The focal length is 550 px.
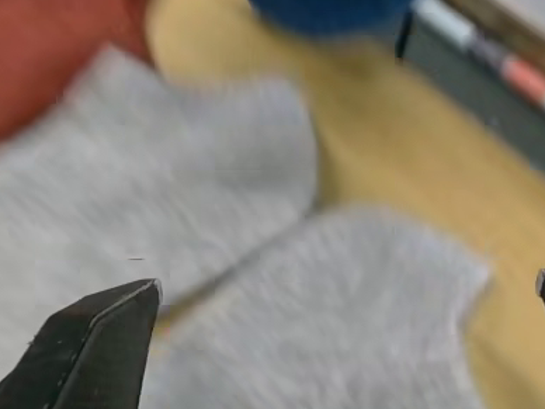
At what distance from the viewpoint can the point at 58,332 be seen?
0.07 m

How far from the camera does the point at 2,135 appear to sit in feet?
0.64

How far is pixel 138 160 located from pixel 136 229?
0.084ft

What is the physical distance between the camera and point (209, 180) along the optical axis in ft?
0.58

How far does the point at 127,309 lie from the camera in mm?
85

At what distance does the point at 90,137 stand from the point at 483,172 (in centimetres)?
13.4

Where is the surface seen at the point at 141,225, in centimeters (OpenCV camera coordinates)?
(-3.9, 0.7, 16.8)

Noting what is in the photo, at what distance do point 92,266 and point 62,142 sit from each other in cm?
4.8

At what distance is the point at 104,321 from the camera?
76 millimetres

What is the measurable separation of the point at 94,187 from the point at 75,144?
0.77 inches

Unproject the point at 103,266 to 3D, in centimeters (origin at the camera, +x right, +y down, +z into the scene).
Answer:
(-4.9, 1.8, 16.1)

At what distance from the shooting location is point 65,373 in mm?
66

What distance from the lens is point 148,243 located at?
0.16 m

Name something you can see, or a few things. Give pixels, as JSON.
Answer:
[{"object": "fuzzy grey knit sock", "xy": [319, 405]}]

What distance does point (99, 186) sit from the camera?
0.577 feet

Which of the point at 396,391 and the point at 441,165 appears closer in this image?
the point at 396,391
